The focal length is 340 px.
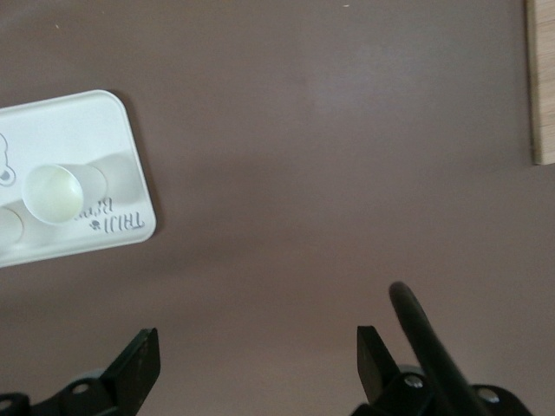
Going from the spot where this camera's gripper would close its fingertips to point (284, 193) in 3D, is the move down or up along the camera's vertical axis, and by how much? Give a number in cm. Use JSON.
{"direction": "up", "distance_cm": 8.3}

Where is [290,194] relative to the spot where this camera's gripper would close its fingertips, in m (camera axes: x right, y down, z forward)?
(0.027, -0.082, 0.331)

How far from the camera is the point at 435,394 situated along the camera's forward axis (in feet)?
0.302

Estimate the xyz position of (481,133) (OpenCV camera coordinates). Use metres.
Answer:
(0.287, -0.107, 0.473)

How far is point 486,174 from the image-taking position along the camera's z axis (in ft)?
1.596

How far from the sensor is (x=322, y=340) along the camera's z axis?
55.2cm

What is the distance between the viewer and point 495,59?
1.475ft

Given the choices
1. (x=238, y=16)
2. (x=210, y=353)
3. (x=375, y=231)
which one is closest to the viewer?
(x=238, y=16)

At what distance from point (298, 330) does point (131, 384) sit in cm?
45.5

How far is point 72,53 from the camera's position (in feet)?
1.467

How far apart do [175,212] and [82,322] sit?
250 mm

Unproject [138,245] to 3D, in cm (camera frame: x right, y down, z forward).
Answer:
(-21.7, 5.6, 51.3)

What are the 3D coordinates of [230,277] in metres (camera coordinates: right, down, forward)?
(-0.077, 0.107, 0.525)

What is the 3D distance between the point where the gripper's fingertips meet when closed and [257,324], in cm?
40.3

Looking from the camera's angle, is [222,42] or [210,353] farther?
[210,353]

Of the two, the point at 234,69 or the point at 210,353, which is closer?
the point at 234,69

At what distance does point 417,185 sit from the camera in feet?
1.609

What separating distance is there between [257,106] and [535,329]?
0.572 metres

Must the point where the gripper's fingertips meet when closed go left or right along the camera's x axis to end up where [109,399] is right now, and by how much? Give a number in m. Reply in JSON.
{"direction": "left", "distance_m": 0.041}

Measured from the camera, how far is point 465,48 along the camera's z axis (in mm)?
446

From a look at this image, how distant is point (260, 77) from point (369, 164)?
0.195 m

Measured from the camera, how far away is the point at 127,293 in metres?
0.532

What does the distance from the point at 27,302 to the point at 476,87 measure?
29.69 inches

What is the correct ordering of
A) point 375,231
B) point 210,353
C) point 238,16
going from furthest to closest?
point 210,353
point 375,231
point 238,16

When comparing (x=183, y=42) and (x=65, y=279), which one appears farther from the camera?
(x=65, y=279)

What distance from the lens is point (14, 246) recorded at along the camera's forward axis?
511 mm

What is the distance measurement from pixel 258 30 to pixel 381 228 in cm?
32.8
